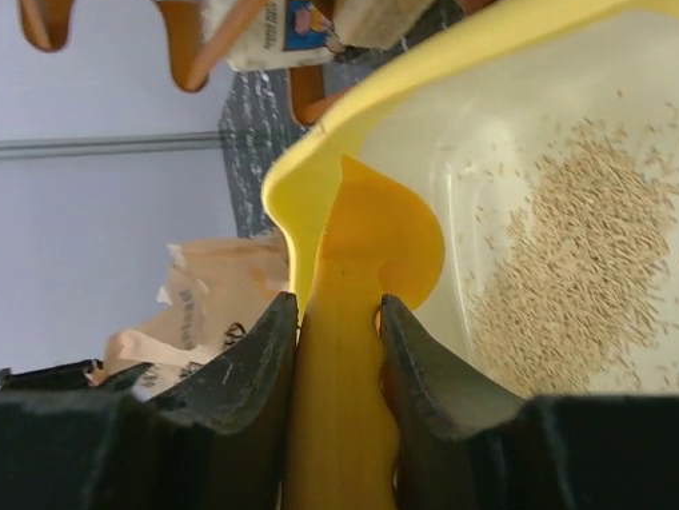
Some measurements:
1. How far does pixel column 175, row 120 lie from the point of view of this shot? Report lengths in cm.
112.6 centimeters
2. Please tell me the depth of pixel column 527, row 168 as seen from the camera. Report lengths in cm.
33.8 centimeters
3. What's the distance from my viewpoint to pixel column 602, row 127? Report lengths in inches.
11.1 inches
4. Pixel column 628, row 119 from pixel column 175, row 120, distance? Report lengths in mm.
1021 millimeters
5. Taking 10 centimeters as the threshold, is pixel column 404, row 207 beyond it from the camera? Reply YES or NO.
YES
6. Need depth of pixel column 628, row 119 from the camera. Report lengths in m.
0.268 meters
